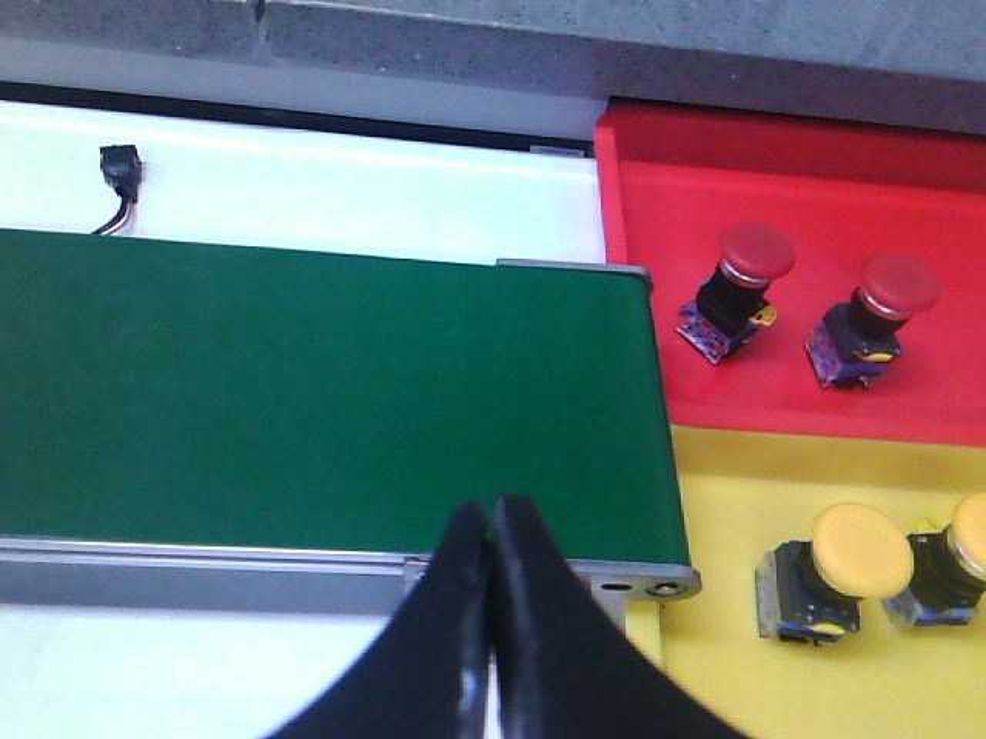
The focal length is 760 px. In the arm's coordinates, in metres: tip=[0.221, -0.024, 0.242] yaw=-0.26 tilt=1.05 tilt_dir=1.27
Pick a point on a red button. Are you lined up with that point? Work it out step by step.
Red button: pixel (758, 250)
Going straight down, the gripper lands: below the image
Offset right in the image ≈ 0.141 m
Offset up in the image ≈ 0.233 m
Image right, in the arm's axes = (cos(yaw), sin(yaw)) = (cos(-0.26), sin(-0.26)) = (0.966, -0.257)
Image up, in the arm's axes = (-sin(yaw), cos(yaw)) = (0.257, 0.966)
Move = offset right × image right + offset up × image up = 0.141 × (0.966, -0.257) + 0.233 × (0.257, 0.966) = (0.196, 0.189) m
Target = tip + move = (0.221, -0.024) + (0.196, 0.189) = (0.417, 0.165) m
Length of the move = √(0.196² + 0.189²) = 0.272 m
Lined up (within 0.02 m)? 0.272 ≥ 0.02, so no
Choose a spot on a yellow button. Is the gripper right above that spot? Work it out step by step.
Yellow button: pixel (860, 553)
Going straight down, the gripper lands: below the image
Offset right in the image ≈ 0.146 m
Offset up in the image ≈ 0.075 m
Image right, in the arm's axes = (cos(yaw), sin(yaw)) = (cos(-0.26), sin(-0.26)) = (0.966, -0.257)
Image up, in the arm's axes = (-sin(yaw), cos(yaw)) = (0.257, 0.966)
Move = offset right × image right + offset up × image up = 0.146 × (0.966, -0.257) + 0.075 × (0.257, 0.966) = (0.160, 0.035) m
Target = tip + move = (0.221, -0.024) + (0.160, 0.035) = (0.381, 0.011) m
Length of the move = √(0.160² + 0.035²) = 0.164 m
Lined up (within 0.02 m)? 0.164 ≥ 0.02, so no
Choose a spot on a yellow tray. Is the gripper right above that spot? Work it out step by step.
Yellow tray: pixel (755, 488)
Going straight down, the gripper lands: below the image
Offset right in the image ≈ 0.144 m
Offset up in the image ≈ 0.142 m
Image right, in the arm's axes = (cos(yaw), sin(yaw)) = (cos(-0.26), sin(-0.26)) = (0.966, -0.257)
Image up, in the arm's axes = (-sin(yaw), cos(yaw)) = (0.257, 0.966)
Move = offset right × image right + offset up × image up = 0.144 × (0.966, -0.257) + 0.142 × (0.257, 0.966) = (0.176, 0.100) m
Target = tip + move = (0.221, -0.024) + (0.176, 0.100) = (0.397, 0.076) m
Length of the move = √(0.176² + 0.100²) = 0.202 m
Lined up (within 0.02 m)? 0.202 ≥ 0.02, so no
